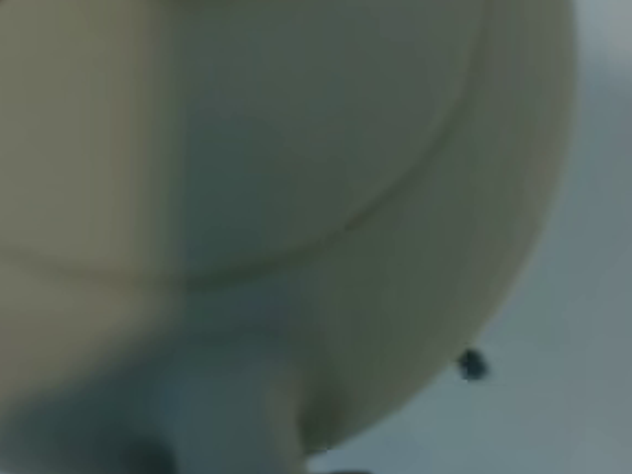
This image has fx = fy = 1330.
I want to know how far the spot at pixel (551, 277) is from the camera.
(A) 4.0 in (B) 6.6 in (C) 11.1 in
C
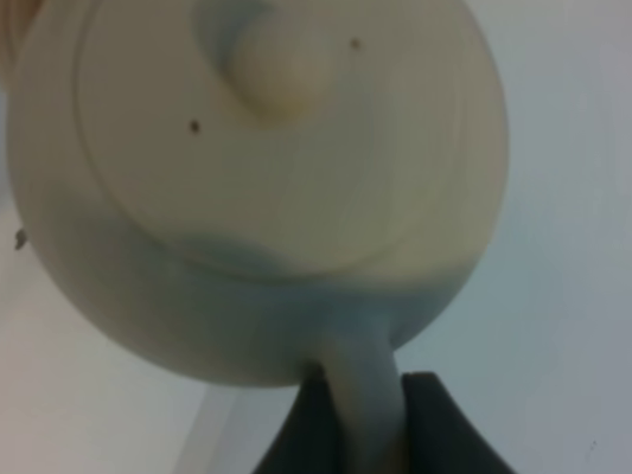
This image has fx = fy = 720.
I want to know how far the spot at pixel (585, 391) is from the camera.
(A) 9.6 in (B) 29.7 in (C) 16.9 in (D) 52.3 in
C
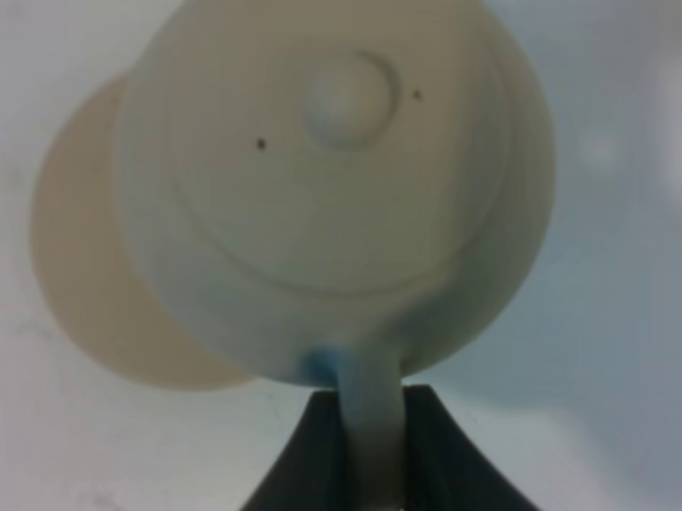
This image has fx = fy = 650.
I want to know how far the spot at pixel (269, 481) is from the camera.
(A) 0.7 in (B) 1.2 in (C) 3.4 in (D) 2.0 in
C
